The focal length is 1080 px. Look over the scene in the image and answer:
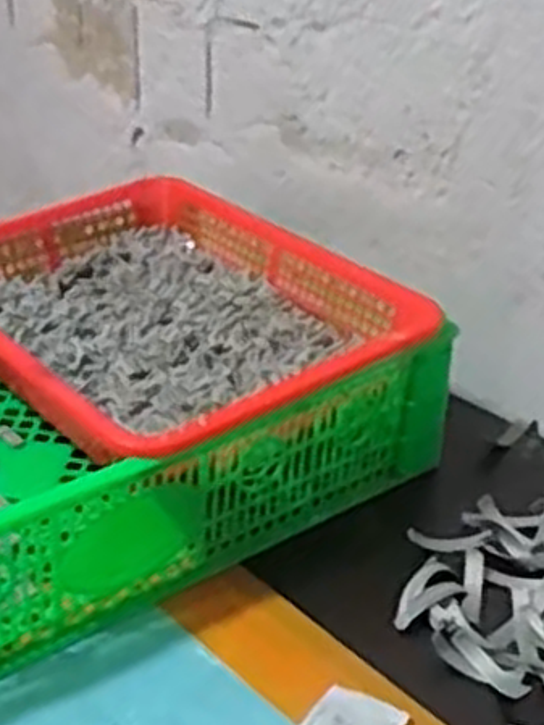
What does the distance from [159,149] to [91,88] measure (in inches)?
4.60

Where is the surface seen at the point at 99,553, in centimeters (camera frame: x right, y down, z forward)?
(-8.9, 9.8, 54.5)

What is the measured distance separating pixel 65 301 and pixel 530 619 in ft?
1.242

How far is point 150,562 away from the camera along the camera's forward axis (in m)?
0.575

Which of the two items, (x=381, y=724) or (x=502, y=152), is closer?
(x=381, y=724)

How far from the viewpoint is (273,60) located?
2.690 feet

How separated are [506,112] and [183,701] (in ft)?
1.353

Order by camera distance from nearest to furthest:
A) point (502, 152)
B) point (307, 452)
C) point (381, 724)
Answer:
point (381, 724), point (307, 452), point (502, 152)

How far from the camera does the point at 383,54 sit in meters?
0.755

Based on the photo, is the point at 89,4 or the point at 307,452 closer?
the point at 307,452

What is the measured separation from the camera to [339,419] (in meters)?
0.635

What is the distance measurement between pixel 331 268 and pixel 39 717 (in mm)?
357

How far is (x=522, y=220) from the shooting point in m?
0.715

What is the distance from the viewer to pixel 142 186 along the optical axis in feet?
2.667

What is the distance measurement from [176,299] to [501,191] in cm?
22.3

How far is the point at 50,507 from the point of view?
500mm

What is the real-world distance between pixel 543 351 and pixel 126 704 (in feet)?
1.229

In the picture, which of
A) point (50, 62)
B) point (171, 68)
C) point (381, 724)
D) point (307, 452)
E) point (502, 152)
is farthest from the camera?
point (50, 62)

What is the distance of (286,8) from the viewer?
0.793 meters

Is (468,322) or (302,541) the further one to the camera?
(468,322)

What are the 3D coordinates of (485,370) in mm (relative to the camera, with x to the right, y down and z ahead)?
(147, 6, 769)

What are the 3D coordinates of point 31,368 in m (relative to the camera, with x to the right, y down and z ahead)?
(-0.127, 0.003, 0.562)

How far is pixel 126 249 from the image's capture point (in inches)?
31.22
